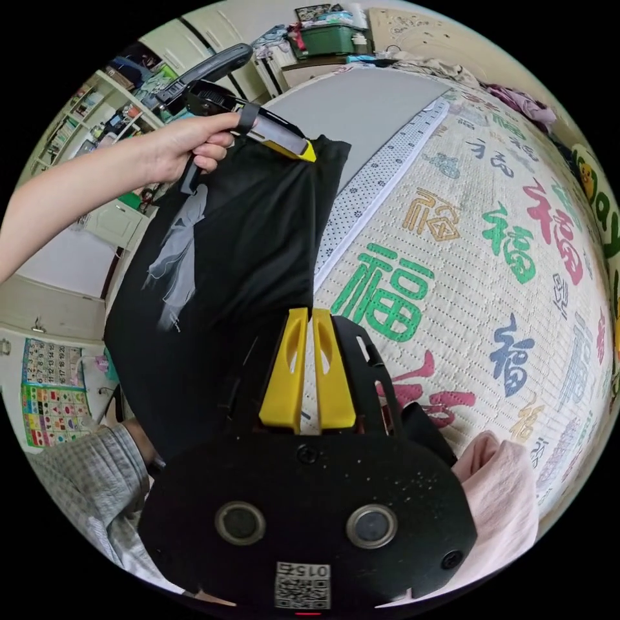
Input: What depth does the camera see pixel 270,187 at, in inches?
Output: Roughly 8.5 in.
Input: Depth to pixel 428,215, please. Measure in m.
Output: Roughly 0.169 m.
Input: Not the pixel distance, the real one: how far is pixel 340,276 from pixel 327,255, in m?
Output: Roughly 0.026 m.
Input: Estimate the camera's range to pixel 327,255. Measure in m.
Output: Roughly 0.189 m.
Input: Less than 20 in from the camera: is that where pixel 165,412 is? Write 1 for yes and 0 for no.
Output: 1
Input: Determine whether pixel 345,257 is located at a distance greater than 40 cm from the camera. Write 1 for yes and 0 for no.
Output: 0
